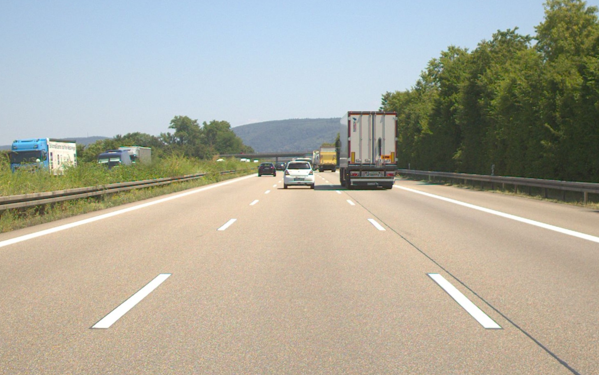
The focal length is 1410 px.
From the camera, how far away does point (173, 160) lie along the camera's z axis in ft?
239

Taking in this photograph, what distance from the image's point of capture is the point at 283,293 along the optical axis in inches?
633

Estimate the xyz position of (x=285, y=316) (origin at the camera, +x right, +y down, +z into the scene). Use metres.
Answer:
(-0.13, 1.24, 13.67)

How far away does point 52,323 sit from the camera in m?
13.1

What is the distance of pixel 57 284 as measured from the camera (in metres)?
17.3

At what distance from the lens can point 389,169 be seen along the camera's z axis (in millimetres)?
71837

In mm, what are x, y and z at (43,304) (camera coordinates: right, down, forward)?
(-2691, 1221, 14831)

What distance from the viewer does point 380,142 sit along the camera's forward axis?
71.8 metres

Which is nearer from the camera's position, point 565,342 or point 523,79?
point 565,342

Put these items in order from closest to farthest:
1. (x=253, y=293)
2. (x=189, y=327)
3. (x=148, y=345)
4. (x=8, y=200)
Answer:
(x=148, y=345)
(x=189, y=327)
(x=253, y=293)
(x=8, y=200)

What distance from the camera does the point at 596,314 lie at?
13979 mm

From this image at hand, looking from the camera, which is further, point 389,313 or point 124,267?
point 124,267

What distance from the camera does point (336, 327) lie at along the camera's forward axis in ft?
42.1

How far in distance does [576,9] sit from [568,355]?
60408mm

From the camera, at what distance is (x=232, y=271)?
757 inches

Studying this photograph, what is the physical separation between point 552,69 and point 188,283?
5615cm

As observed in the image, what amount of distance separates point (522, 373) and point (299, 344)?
7.56 ft

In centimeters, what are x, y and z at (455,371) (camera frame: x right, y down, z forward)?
(114, 133, 1023)

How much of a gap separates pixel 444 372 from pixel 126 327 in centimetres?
384

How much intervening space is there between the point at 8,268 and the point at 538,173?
166ft

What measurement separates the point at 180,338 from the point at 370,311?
2.91 m

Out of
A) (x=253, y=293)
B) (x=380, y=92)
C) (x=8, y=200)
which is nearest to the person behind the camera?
(x=253, y=293)

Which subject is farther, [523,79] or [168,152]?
[523,79]
